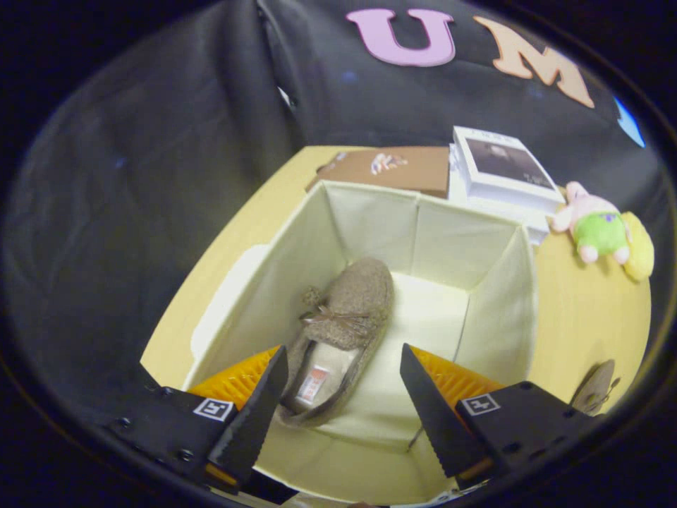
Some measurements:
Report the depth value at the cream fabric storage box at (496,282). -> approx. 0.184 m
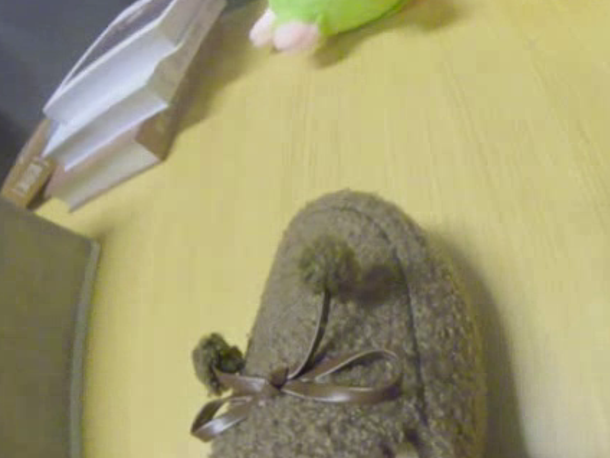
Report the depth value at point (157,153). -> approx. 0.450 m
